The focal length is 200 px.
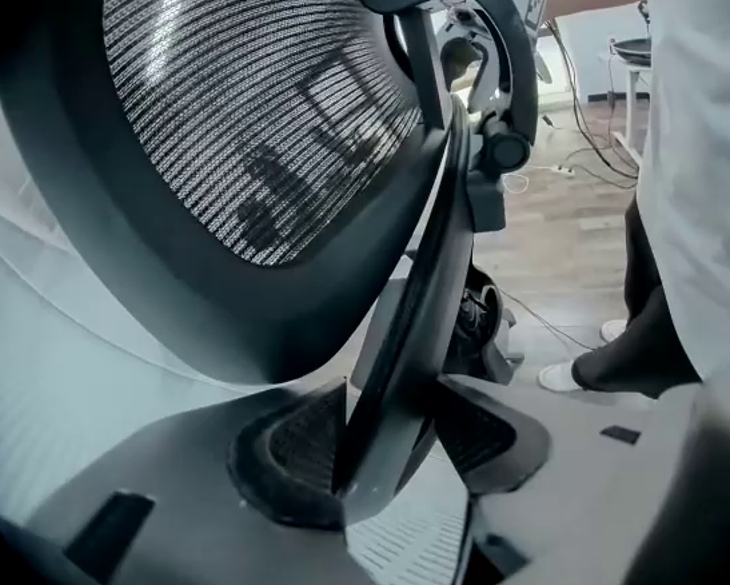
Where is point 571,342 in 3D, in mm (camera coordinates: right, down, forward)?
(991, 268, 678)

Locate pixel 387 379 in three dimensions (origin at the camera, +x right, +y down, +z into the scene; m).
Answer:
(0.009, 0.036, 0.078)

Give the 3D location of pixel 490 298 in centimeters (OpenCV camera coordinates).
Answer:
(23.0, 1.4, 33.0)

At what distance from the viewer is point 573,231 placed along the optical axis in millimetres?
839

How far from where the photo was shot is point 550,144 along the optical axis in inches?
44.78

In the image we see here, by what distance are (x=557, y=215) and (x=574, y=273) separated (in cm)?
46.7

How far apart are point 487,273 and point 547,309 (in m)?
0.424

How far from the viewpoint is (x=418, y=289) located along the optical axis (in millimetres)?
90

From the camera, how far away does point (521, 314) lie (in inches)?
35.40

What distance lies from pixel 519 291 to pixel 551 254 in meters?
0.329

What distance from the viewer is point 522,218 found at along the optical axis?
1.109m

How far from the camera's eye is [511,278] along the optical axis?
3.323 ft

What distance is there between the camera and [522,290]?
0.944 meters

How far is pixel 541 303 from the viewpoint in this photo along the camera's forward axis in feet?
2.779

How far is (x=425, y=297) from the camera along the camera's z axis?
8.9cm

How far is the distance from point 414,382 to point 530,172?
202.8 centimetres
